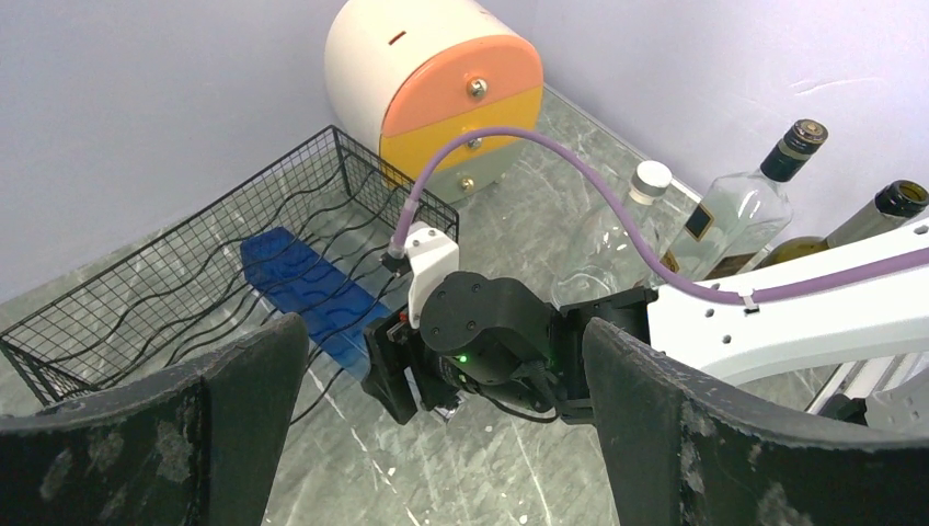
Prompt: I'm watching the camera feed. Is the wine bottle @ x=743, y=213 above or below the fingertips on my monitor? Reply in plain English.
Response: The wine bottle @ x=743, y=213 appears above the fingertips in the image.

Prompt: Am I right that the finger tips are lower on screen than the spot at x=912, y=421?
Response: No.

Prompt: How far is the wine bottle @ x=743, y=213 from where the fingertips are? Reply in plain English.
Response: Around 43.2cm, I'd say.

